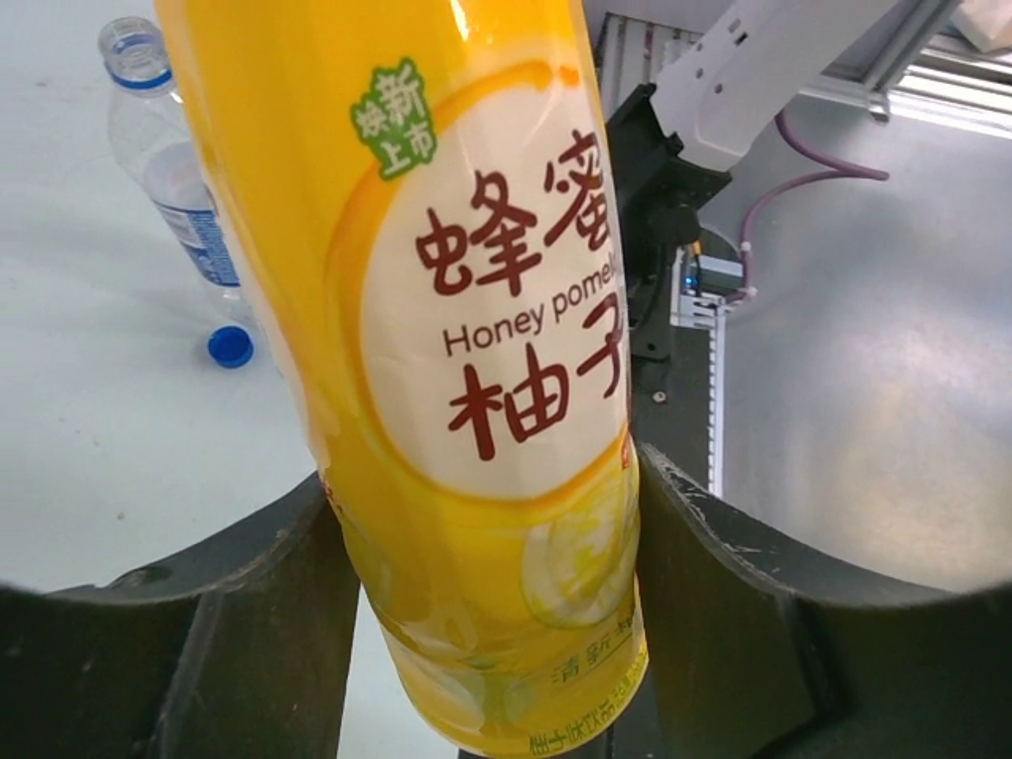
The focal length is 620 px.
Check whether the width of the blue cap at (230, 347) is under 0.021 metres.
nope

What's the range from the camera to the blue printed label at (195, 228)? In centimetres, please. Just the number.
35.6

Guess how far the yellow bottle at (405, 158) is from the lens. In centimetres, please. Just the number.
7.1

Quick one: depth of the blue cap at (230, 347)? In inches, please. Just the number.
17.8

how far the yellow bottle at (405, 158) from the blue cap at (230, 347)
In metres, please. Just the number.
0.429

